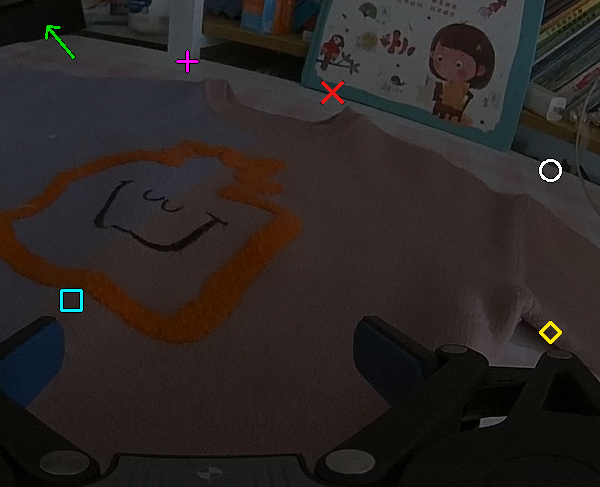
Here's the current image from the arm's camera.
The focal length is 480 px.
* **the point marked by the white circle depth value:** 45.2 centimeters
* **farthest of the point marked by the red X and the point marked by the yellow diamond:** the point marked by the red X
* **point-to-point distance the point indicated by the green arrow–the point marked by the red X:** 42.7 centimeters
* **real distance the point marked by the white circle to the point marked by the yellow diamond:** 28.6 centimeters
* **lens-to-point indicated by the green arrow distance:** 58.0 centimeters
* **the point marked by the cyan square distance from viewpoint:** 17.5 centimeters
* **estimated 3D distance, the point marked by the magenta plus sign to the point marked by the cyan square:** 44.5 centimeters
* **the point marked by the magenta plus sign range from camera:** 54.5 centimeters
